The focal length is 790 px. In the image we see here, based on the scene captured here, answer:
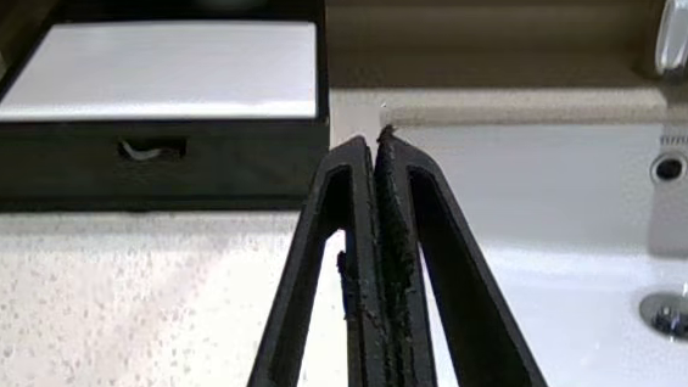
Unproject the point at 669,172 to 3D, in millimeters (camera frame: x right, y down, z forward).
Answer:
(267, -17, 666)

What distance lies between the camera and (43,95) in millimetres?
484

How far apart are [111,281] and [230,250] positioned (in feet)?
0.23

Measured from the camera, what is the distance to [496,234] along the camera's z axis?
2.228 ft

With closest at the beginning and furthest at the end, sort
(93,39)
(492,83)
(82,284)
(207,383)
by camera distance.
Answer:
1. (207,383)
2. (82,284)
3. (93,39)
4. (492,83)

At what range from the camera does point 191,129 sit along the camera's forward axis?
46.4cm

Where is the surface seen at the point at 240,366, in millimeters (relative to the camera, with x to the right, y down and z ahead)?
(-52, 86, 393)

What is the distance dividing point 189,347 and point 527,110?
1.173 ft

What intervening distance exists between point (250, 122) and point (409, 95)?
0.717 ft

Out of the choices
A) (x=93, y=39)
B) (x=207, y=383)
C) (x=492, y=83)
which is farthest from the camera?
(x=492, y=83)

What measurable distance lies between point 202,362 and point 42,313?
0.10 m

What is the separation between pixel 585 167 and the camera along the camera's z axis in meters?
0.66

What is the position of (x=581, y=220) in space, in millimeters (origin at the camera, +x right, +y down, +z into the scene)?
(200, 23, 681)

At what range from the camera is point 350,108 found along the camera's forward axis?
0.63 m

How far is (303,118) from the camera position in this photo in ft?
1.53

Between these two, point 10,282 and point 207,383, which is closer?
point 207,383

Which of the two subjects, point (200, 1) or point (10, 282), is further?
point (200, 1)

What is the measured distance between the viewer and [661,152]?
2.152 feet

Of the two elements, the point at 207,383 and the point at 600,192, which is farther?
the point at 600,192

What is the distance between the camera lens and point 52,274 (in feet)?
1.47

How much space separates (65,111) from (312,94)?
0.15m

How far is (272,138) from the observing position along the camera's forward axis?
46.9 cm

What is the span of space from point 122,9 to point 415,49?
256 millimetres
